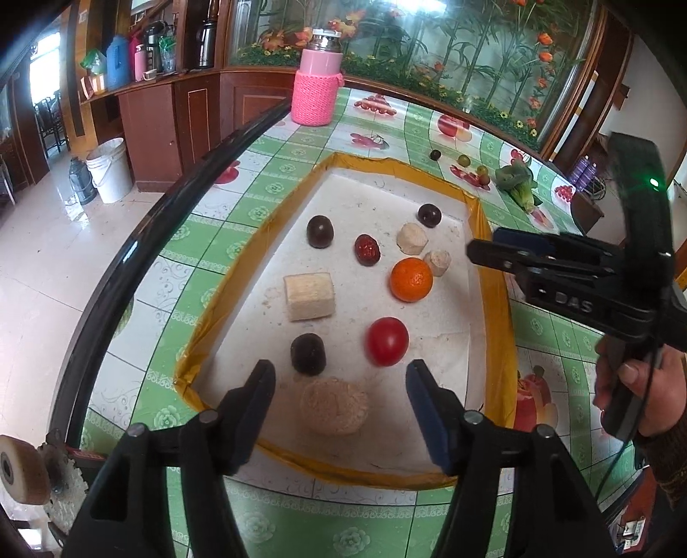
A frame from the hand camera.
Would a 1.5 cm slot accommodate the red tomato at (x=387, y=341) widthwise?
No

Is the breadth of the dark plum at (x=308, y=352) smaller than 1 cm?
No

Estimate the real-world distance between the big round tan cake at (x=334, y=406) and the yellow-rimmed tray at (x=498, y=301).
15.2 cm

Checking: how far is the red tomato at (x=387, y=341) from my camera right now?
16.3 cm

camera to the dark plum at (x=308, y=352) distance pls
15.4 cm

